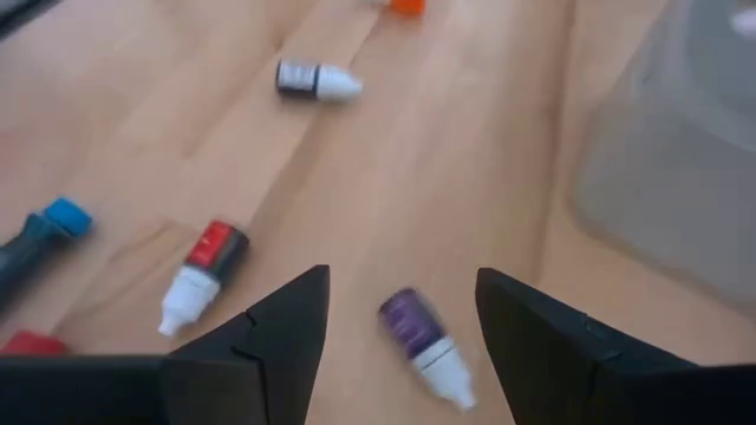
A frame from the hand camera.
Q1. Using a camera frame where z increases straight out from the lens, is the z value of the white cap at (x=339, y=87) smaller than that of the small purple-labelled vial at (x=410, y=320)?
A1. No

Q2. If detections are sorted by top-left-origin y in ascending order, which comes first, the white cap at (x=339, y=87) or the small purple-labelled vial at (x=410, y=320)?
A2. The white cap

